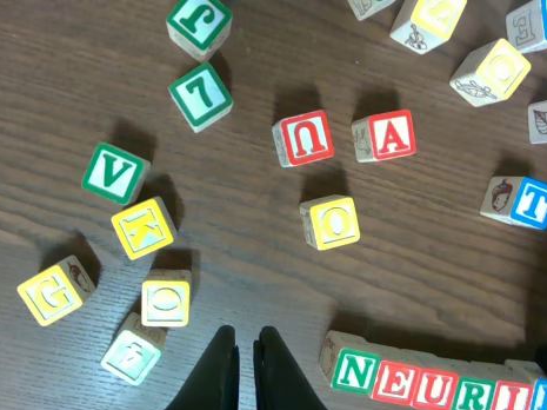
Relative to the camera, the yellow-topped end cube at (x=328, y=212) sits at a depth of 247 millimeters.
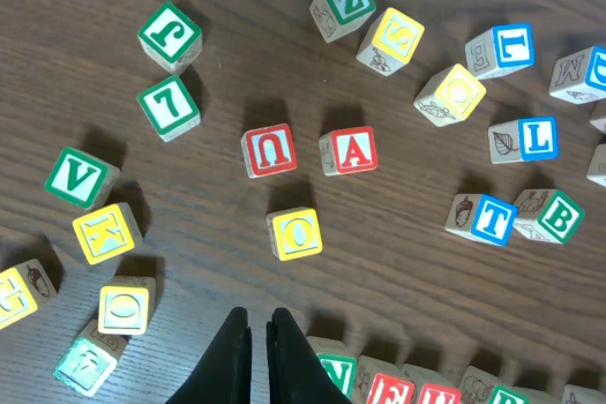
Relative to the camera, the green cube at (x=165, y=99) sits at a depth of 236 millimeters.
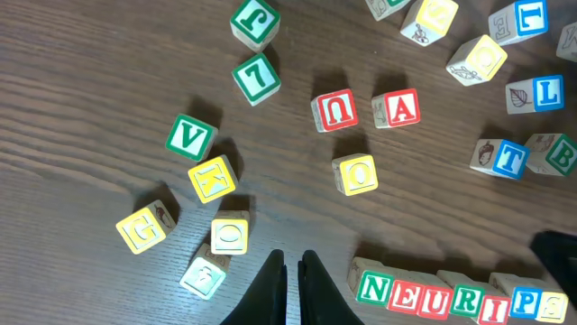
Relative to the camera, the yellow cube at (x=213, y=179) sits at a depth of 237 millimeters.
